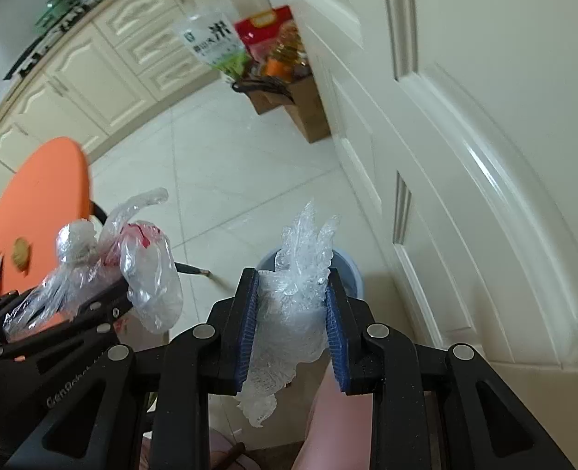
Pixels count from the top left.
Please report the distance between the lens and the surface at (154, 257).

0.154 meters

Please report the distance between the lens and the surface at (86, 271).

0.143 meters

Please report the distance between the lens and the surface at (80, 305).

0.126 meters

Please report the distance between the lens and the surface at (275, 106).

1.175 meters

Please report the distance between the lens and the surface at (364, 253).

0.851 meters

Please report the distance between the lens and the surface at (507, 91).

0.098 meters

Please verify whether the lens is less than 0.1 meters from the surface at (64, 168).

no

